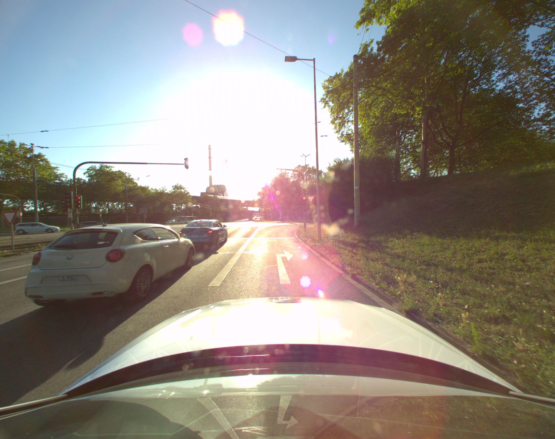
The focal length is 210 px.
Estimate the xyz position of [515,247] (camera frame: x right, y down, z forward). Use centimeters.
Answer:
(536, 66, 476)

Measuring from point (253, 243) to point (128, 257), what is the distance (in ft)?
27.5

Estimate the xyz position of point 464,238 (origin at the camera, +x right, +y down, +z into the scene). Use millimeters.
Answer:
(5581, 616, 6345)

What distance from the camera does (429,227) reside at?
8.36 metres

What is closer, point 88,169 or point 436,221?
point 436,221

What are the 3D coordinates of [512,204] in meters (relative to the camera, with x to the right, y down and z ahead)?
(8.32, -0.47, 7.48)

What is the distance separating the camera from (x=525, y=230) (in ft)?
18.0

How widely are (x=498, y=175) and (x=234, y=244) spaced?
569 inches

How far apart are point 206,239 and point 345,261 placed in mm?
6403

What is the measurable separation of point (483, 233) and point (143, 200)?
8055 centimetres

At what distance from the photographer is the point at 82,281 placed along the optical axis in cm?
331

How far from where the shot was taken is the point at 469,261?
192 inches

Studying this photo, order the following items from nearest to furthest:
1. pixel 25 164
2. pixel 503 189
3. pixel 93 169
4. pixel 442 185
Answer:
pixel 503 189
pixel 442 185
pixel 25 164
pixel 93 169

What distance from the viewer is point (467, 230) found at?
6.76 meters

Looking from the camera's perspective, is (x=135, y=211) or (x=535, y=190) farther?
(x=135, y=211)

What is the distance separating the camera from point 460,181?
12.8 meters

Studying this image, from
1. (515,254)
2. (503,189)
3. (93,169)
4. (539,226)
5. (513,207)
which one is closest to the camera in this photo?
(515,254)

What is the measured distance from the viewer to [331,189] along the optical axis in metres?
18.5

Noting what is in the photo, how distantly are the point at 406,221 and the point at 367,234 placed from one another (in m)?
2.10

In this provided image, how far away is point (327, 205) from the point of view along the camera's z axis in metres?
19.3

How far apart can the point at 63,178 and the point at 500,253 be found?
3445 inches

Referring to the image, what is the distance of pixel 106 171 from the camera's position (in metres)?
61.5

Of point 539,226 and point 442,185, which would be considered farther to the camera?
point 442,185
